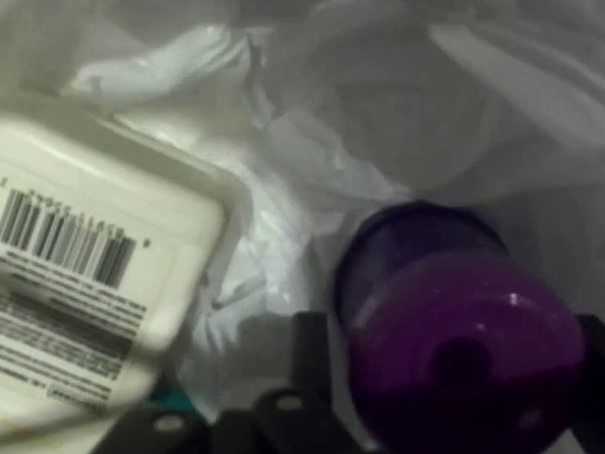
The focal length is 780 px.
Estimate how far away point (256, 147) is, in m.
0.178
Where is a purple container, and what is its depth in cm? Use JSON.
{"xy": [464, 332], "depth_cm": 14.1}
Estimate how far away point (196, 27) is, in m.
0.173
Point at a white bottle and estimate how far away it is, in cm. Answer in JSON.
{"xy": [81, 223], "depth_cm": 15.6}
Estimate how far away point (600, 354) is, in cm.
14.5
